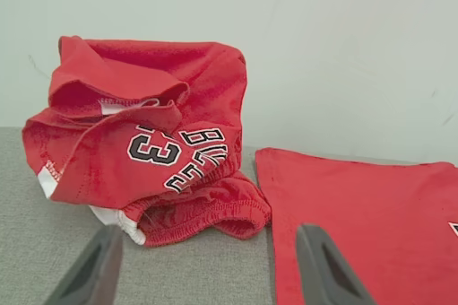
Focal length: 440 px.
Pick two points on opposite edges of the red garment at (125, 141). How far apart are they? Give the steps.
True size ≈ 14.3 cm
Opposite edges: (23, 137), (240, 147)
Size in the image = √((240 − 23)² + (147 − 137)²) = 217 px
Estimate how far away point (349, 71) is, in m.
0.570
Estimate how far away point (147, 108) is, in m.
0.250
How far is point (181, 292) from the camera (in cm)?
24.5
